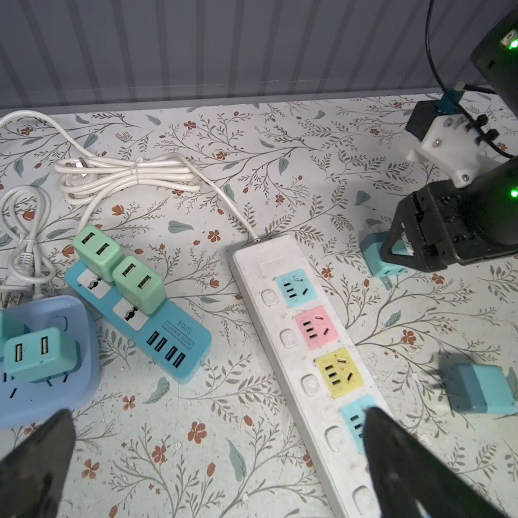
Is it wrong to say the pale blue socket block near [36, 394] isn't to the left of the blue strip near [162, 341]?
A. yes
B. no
A
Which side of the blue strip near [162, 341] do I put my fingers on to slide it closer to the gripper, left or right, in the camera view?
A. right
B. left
B
